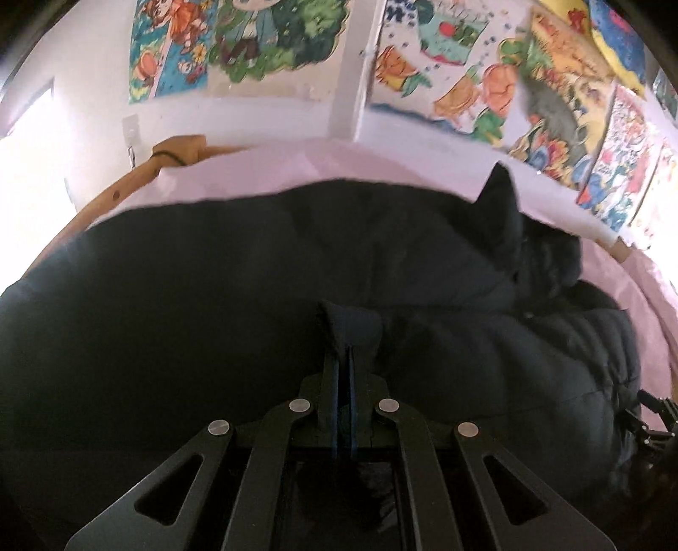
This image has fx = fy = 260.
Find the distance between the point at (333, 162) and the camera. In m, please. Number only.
0.282
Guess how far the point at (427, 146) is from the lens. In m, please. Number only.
0.411
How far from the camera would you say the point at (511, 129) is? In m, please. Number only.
0.350
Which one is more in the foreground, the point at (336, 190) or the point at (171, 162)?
point at (336, 190)
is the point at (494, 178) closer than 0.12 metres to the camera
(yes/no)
No.
